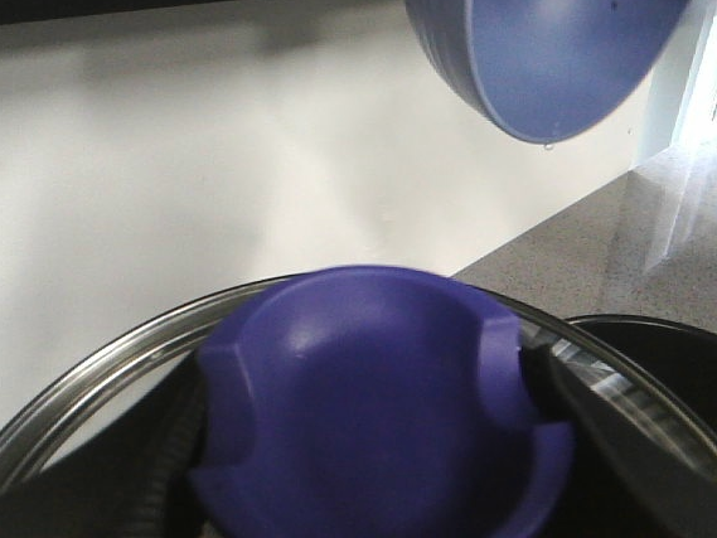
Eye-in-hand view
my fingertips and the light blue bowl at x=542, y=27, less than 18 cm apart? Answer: No
